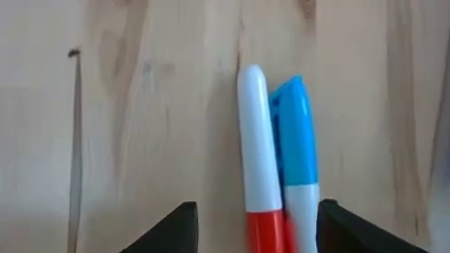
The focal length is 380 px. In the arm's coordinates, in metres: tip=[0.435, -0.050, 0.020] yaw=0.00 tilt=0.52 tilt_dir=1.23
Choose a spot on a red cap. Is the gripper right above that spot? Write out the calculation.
Red cap: at (259, 229)
Spot straight below the gripper: (250, 221)
Offset right in the picture ≈ 0.003 m
Offset up in the picture ≈ -0.003 m
Picture right, in the arm's axes = (cos(yaw), sin(yaw)) = (cos(0.00), sin(0.00)) = (1.000, 0.000)
Picture up, in the arm's axes = (-sin(yaw), cos(yaw)) = (0.000, 1.000)
Move = offset right × picture right + offset up × picture up = 0.003 × (1.000, 0.000) + (-0.003) × (0.000, 1.000) = (0.003, -0.003) m
Target = tip + move = (0.435, -0.050) + (0.003, -0.003) = (0.438, -0.053) m
Distance to move = √(0.003² + (-0.003)²) = 0.004 m
Lined up (within 0.02 m)? 0.004 < 0.02, so yes
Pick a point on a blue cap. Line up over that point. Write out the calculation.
Blue cap: at (295, 172)
Spot straight below the gripper: (250, 221)
Offset right in the picture ≈ 0.016 m
Offset up in the picture ≈ 0.016 m
Picture right, in the arm's axes = (cos(yaw), sin(yaw)) = (cos(0.00), sin(0.00)) = (1.000, 0.000)
Picture up, in the arm's axes = (-sin(yaw), cos(yaw)) = (0.000, 1.000)
Move = offset right × picture right + offset up × picture up = 0.016 × (1.000, 0.000) + 0.016 × (0.000, 1.000) = (0.016, 0.016) m
Target = tip + move = (0.435, -0.050) + (0.016, 0.016) = (0.451, -0.034) m
Distance to move = √(0.016² + 0.016²) = 0.023 m
Lined up to begin with (within 0.02 m)? 0.023 ≥ 0.02, so no
